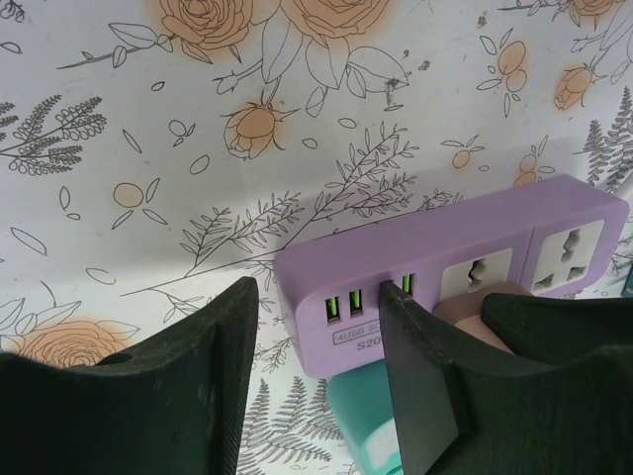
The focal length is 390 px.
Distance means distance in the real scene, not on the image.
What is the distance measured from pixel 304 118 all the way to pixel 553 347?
116 millimetres

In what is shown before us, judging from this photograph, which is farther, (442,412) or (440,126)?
(440,126)

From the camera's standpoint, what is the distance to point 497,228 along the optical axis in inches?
6.10

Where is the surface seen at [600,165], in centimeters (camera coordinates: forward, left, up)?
(19.7, -14.8, 3.7)

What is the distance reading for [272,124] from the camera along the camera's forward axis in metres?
0.134

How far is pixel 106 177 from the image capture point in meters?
0.125

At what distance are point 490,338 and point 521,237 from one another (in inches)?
1.72

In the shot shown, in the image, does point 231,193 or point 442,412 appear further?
point 231,193

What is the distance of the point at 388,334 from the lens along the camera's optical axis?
0.133 meters

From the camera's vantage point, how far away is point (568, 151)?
0.185 metres

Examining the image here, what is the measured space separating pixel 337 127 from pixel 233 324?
7.8 cm

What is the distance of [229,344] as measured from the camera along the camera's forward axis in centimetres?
11.4

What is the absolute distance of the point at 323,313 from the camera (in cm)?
14.1

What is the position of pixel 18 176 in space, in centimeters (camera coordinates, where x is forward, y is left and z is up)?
(11.7, 9.0, 1.9)

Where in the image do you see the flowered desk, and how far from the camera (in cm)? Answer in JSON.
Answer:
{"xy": [149, 130], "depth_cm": 12.2}

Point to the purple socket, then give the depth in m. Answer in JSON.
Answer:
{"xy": [346, 267], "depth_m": 0.144}

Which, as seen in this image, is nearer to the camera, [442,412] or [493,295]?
[442,412]

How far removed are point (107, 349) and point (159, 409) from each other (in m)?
0.109

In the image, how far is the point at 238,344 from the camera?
0.124 metres
